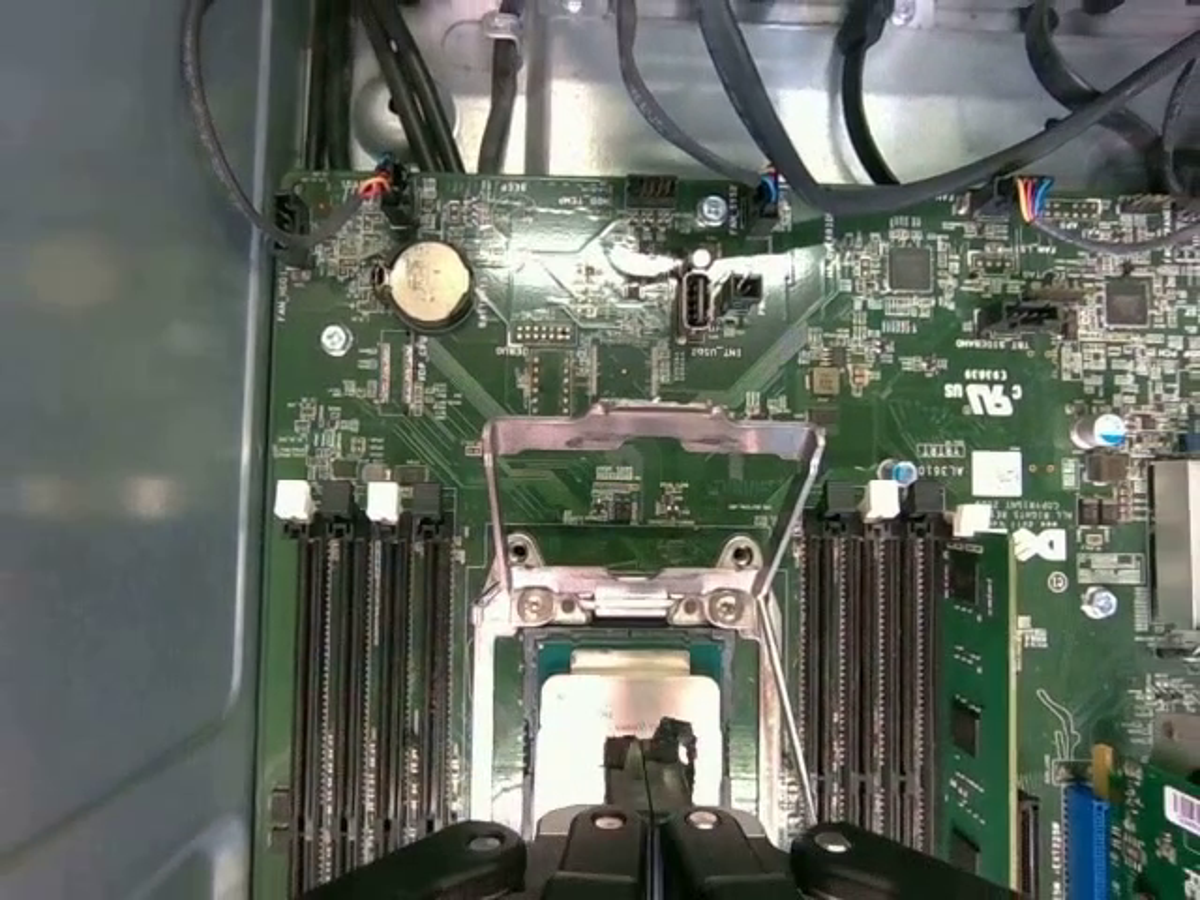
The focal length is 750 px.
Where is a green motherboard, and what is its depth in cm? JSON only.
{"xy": [989, 379], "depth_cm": 19.2}
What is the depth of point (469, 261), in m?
0.189
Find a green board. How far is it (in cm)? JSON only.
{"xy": [865, 342], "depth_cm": 19.1}
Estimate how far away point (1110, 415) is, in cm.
18.3
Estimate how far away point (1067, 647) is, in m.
0.189
